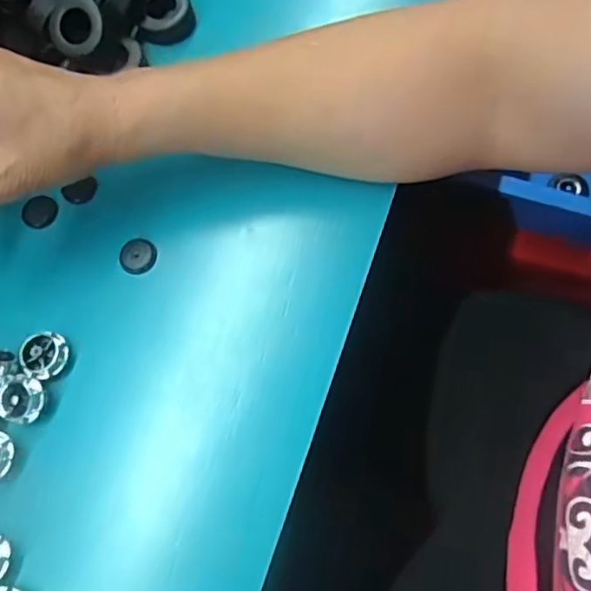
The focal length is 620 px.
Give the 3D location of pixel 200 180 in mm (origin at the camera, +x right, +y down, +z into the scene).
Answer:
(-56, -69, 358)

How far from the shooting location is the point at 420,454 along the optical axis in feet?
1.834

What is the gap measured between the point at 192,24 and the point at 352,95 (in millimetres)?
168

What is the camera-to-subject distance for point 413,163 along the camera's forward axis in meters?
0.325

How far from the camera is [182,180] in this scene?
360mm

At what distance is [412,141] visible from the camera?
31.3cm

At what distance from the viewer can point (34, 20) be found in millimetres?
389

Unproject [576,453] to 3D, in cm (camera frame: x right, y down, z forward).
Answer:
(13.5, 7.4, 30.6)

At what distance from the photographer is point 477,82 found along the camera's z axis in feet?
0.933

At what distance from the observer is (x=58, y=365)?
33.1 cm

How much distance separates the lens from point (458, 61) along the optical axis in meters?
0.279

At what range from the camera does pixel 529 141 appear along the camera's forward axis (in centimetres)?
30.7

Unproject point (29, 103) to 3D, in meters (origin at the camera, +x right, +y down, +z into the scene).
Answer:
(-0.125, -0.091, 0.284)

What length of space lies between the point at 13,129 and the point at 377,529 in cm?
42.4

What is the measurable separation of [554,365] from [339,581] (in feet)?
0.843
